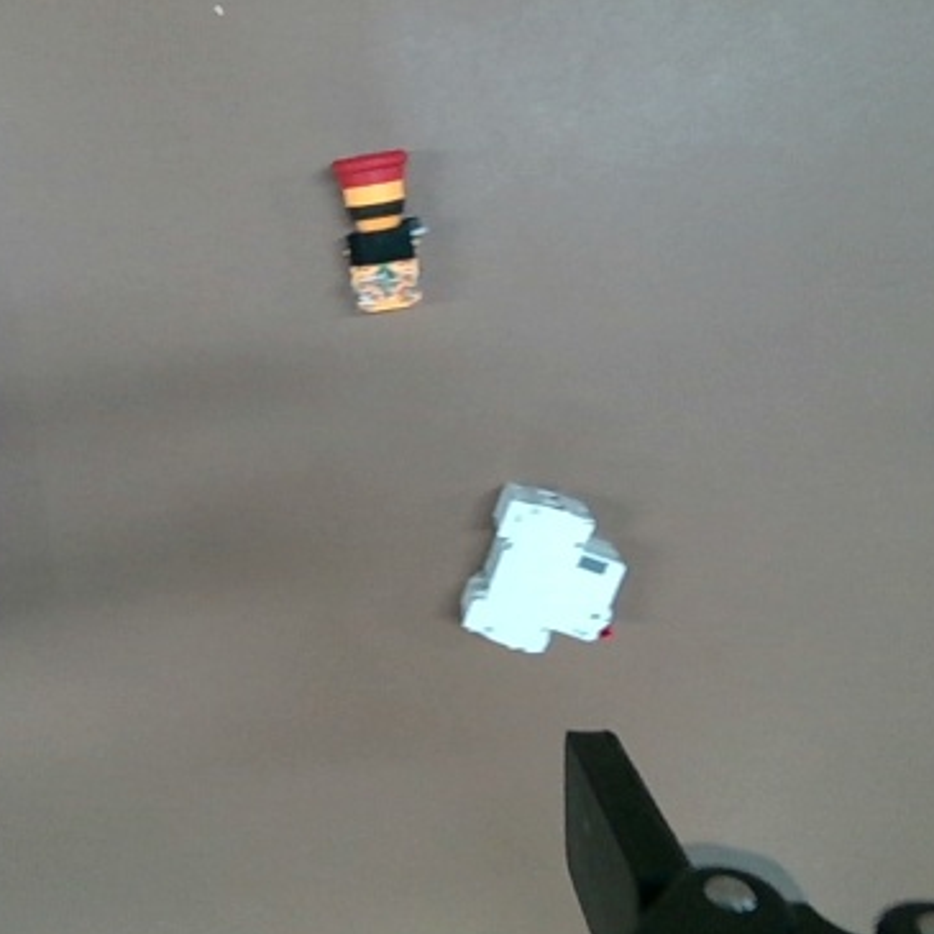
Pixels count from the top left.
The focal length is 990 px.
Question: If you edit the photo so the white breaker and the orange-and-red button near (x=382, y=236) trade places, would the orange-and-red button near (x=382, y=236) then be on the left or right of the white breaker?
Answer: Right

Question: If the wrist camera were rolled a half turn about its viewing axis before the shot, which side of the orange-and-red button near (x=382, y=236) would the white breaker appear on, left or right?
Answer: Left

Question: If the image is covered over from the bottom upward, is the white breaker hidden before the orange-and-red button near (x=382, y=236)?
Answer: Yes

